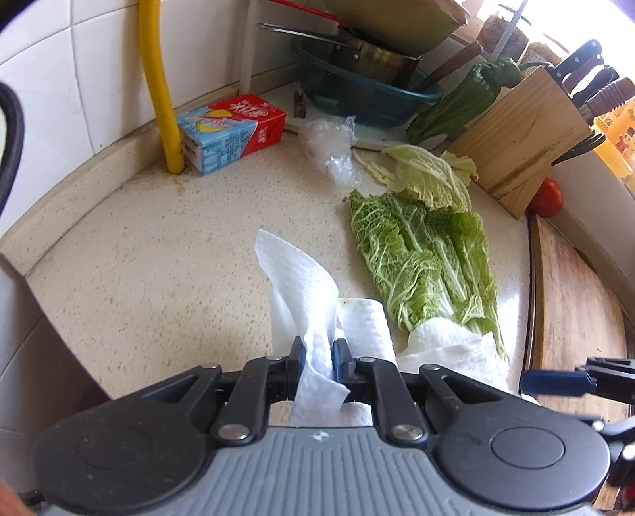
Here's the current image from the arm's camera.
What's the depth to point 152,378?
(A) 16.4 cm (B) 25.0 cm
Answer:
(A)
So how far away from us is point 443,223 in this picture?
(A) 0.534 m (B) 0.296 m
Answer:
(B)
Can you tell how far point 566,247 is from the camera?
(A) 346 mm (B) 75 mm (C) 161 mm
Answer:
(A)
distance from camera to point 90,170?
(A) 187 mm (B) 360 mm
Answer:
(A)
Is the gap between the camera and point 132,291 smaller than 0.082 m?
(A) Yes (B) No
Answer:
(B)
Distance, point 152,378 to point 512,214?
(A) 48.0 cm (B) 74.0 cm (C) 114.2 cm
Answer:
(A)
